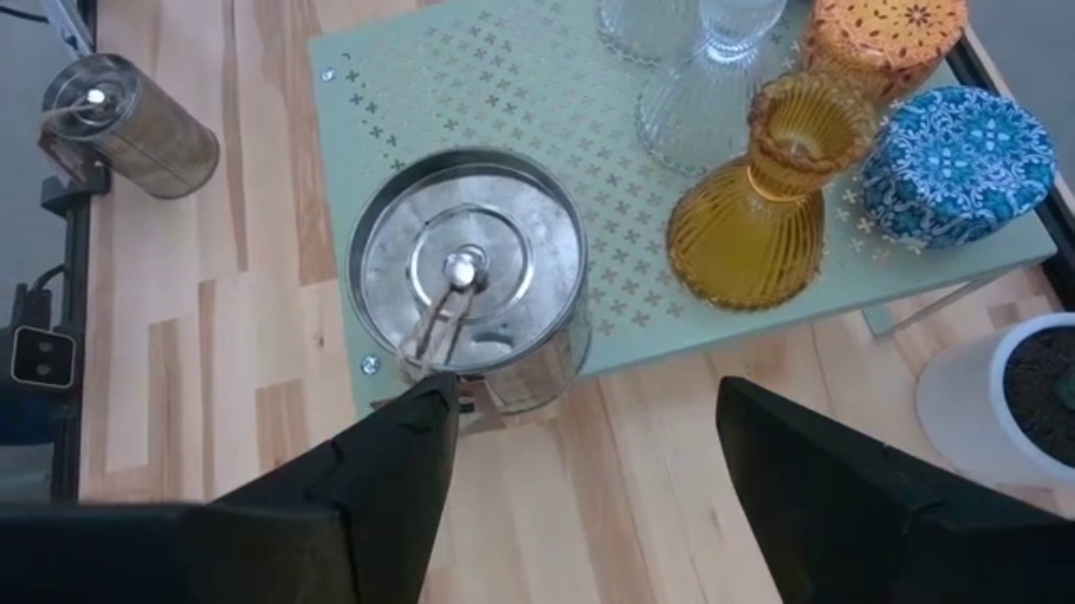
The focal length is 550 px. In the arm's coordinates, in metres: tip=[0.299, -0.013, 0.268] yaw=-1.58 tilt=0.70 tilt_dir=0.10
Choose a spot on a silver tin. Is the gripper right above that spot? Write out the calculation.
Silver tin: at (136, 126)
Spot straight below the gripper: (592, 463)
Gap right in the image ≈ -0.324 m
Gap up in the image ≈ 0.233 m
Image right, in the arm's axes = (cos(yaw), sin(yaw)) = (cos(-1.58), sin(-1.58)) = (-0.009, -1.000)
Image up, in the arm's axes = (-sin(yaw), cos(yaw)) = (1.000, -0.009)
Move = gap right × image right + gap up × image up = -0.324 × (-0.009, -1.000) + 0.233 × (1.000, -0.009) = (0.236, 0.322) m
New position = tip + move = (0.299, -0.013) + (0.236, 0.322) = (0.535, 0.309) m
Distance to move = √(0.236² + 0.322²) = 0.399 m
Lined up (within 0.02 m)? 0.399 ≥ 0.02, so no
